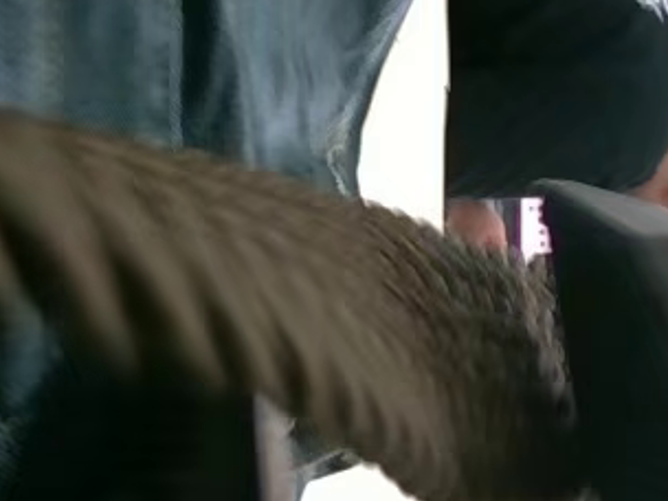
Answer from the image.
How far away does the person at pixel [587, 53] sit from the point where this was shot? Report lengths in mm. about 916 mm
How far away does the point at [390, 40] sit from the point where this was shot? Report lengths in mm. about 374 mm
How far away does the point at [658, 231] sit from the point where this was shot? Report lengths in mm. about 76 mm
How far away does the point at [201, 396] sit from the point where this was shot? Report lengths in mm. about 66 mm
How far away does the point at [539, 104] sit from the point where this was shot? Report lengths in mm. about 911 mm
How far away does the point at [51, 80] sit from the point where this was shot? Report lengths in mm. about 157 mm
